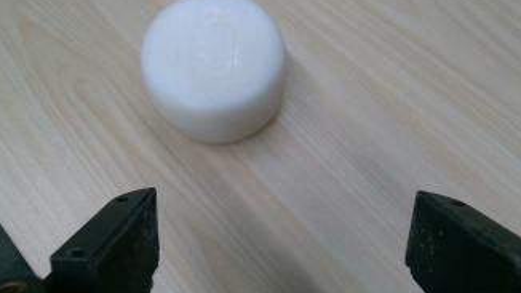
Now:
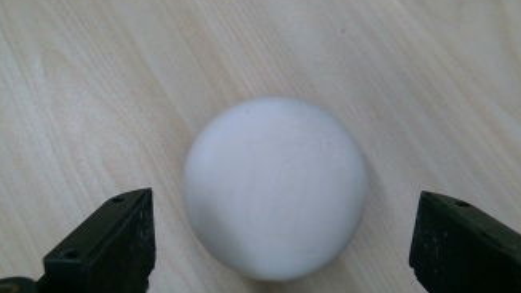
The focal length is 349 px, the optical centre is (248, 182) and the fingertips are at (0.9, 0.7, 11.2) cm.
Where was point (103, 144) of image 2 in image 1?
[76, 82]
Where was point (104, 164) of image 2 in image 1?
[80, 97]
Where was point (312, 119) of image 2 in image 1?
out of view
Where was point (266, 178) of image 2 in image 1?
[202, 41]
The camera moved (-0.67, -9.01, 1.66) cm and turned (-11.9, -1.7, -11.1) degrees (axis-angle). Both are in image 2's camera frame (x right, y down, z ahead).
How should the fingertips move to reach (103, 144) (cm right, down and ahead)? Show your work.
In image 1: (76, 82)
Lens distortion: small
With the camera's turn undone = (76, 82) rotated by (11.9, 1.7, 11.1) degrees = (104, -35)
Parallax in y = -35 - 144 = -179 px
Pixels from centre = -35 - 182 = -217 px
Depth = (focal length · move down - pixels from centre · move ahead) / parallax = (349 · (-9.01) - (-217) · 1.66) / (-179) = (-3144.49 - (-360.22)) / (-179) = -2784.27 / (-179) = 15.6 cm
Right of the camera = (x - centre x) · depth / focal length = (103 - 248) · 15.6 / 349 = -6.5 cm
Down from the camera = (y - centre y) · depth / focal length = (144 - 182) · 15.6 / 349 = -1.7 cm
From the fingertips = (right, down, depth) - fingertips = (-6.5, -1.7, 15.6) - (0.9, 0.7, 11.2) = (-7.4, -2.4, 4.4) cm
Between the fingers? no
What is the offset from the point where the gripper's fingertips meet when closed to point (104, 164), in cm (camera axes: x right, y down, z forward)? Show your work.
In image 1: (80, 97)
Lens distortion: small
With the camera's turn undone = (80, 97) rotated by (11.9, 1.7, 11.1) degrees = (107, -16)
Parallax in y = -16 - 164 = -180 px
Pixels from centre = -16 - 182 = -198 px
Depth = (focal length · move down - pixels from centre · move ahead) / parallax = (349 · (-9.01) - (-198) · 1.66) / (-180) = (-3144.49 - (-328.68)) / (-180) = -2815.81 / (-180) = 15.6 cm
Right of the camera = (x - centre x) · depth / focal length = (104 - 248) · 15.6 / 349 = -6.4 cm
Down from the camera = (y - centre y) · depth / focal length = (164 - 182) · 15.6 / 349 = -0.8 cm
From the fingertips = (right, down, depth) - fingertips = (-6.4, -0.8, 15.6) - (0.9, 0.7, 11.2) = (-7.3, -1.5, 4.4) cm
Between the fingers? no
